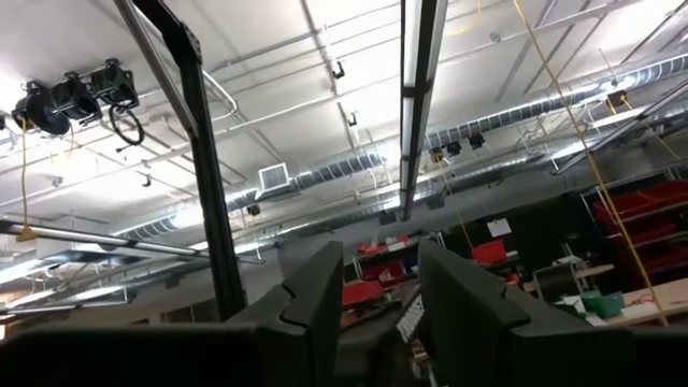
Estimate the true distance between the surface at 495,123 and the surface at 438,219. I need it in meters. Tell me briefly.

About 1.69 m apart.

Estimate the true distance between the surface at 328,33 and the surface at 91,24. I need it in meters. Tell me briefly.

About 1.49 m apart.

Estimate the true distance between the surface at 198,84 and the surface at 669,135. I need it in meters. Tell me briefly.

About 6.55 m apart.

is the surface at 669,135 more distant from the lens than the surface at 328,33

Yes.

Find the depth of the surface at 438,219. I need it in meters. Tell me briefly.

5.00 m or so.

